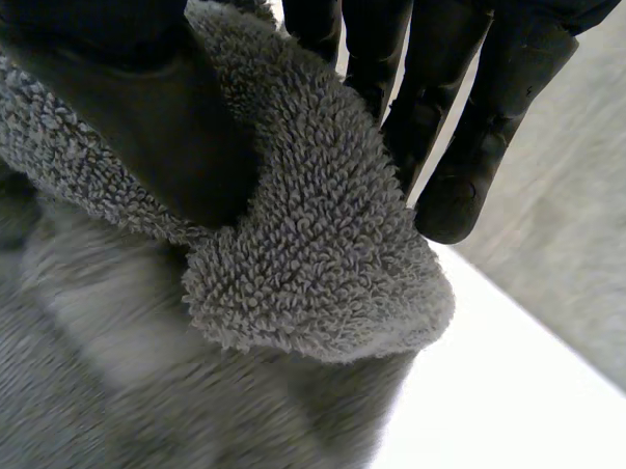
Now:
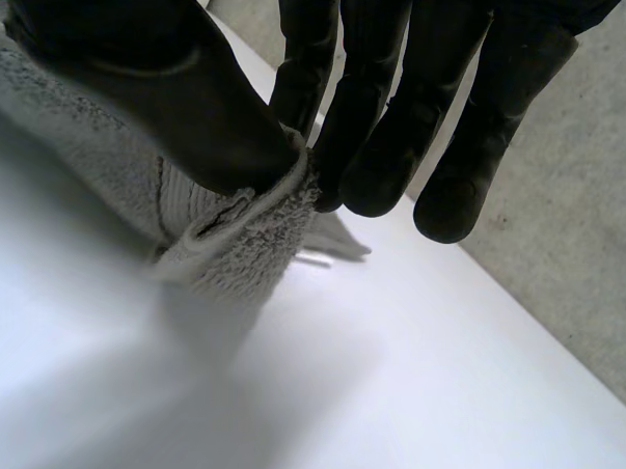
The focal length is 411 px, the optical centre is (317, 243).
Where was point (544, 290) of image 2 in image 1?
out of view
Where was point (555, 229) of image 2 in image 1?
out of view
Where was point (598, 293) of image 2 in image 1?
out of view
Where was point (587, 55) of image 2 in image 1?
out of view
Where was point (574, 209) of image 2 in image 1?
out of view
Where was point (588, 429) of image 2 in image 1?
out of view
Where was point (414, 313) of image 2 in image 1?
out of view
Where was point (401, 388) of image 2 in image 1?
out of view
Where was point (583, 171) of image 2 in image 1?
out of view
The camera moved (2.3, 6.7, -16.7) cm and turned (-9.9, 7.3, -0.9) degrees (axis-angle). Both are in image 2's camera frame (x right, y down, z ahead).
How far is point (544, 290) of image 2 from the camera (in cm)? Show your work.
Match in image 1: out of view, so can't triangulate
Estimated depth ≈ 61.2 cm
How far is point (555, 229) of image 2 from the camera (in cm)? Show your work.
Match in image 1: out of view, so can't triangulate
Estimated depth ≈ 59.6 cm
